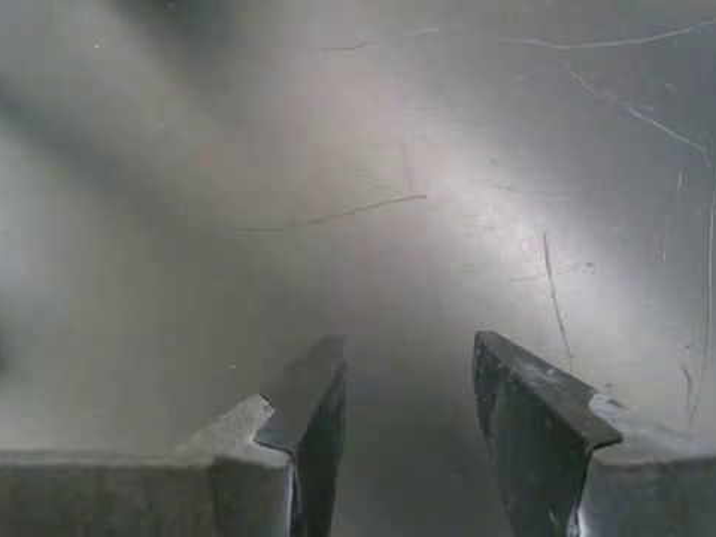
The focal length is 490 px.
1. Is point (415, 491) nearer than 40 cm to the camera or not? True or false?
True
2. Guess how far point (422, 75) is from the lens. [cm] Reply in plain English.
Seen from the camera, point (422, 75) lies at a depth of 22.2 cm.
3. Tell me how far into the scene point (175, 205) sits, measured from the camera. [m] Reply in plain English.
The camera is separated from point (175, 205) by 0.230 m.
